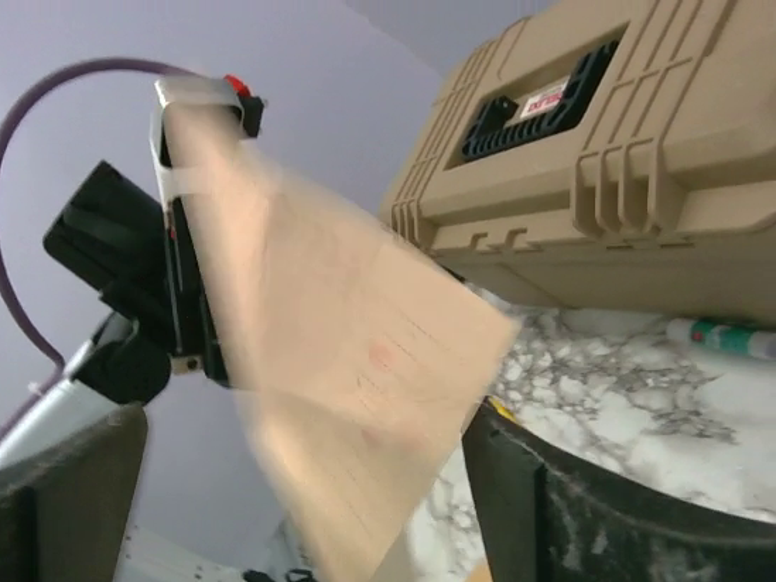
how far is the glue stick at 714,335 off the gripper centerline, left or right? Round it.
Right 12 inches.
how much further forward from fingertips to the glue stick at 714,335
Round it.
8 inches.
